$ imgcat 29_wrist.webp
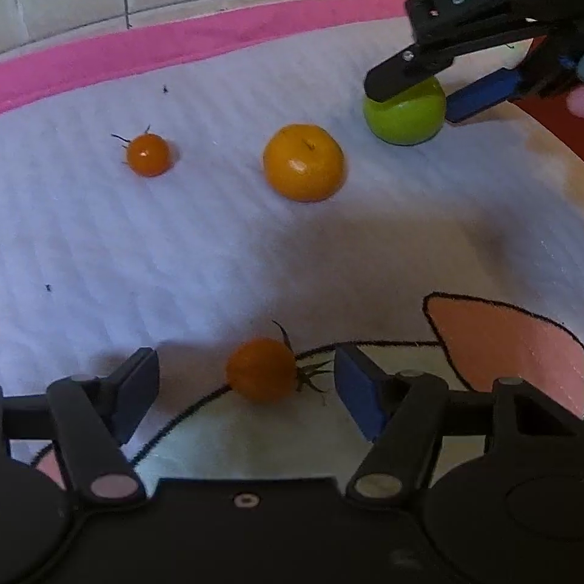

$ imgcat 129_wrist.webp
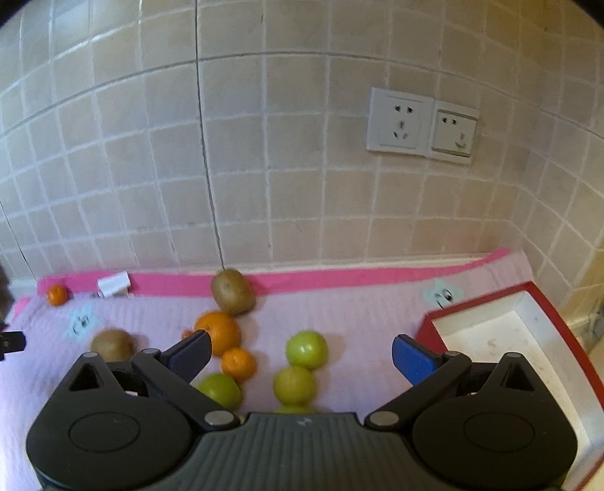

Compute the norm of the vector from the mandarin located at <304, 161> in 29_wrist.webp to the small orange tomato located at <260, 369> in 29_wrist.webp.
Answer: It comes to 100 millimeters.
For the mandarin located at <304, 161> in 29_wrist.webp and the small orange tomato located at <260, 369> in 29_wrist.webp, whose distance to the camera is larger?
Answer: The farther one is the mandarin.
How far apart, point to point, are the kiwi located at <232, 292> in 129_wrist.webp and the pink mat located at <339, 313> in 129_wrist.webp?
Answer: About 155 millimeters.
